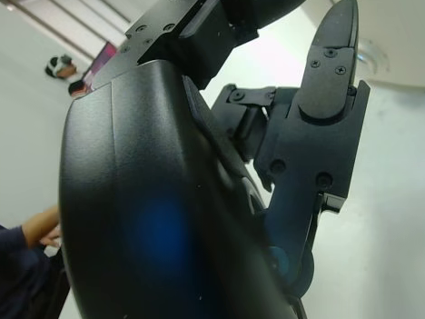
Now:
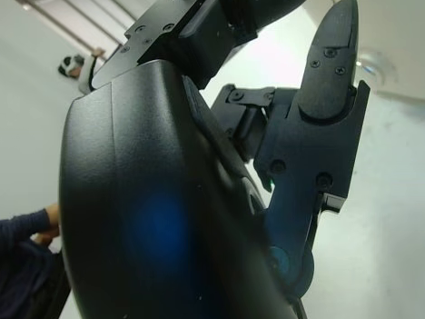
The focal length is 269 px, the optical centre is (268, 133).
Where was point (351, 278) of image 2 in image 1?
[349, 267]
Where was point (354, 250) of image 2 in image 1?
[351, 239]
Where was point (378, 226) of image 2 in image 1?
[373, 215]
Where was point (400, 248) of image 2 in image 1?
[396, 235]
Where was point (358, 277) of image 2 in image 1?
[355, 266]
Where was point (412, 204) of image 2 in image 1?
[407, 191]
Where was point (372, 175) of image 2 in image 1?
[366, 165]
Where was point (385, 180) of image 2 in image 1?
[379, 168]
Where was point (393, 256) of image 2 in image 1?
[389, 244]
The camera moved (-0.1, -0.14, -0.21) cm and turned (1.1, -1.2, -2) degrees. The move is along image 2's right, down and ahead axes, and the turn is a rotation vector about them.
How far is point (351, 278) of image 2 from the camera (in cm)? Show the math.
In image 1: (349, 267)
Lens distortion: small
Corrected for the turn = (349, 267) rotated by (-1.1, 1.2, 2) degrees = (351, 277)
Parallax in y = 277 - 278 = -1 px, too small to triangulate
Depth by eye: about 16.0 cm
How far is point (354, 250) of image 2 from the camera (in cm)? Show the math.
In image 1: (351, 239)
Lens distortion: small
Corrected for the turn = (351, 239) rotated by (-1.1, 1.2, 2) degrees = (354, 249)
Parallax in y = 249 - 250 = -1 px, too small to triangulate
Depth by eye: about 16.9 cm
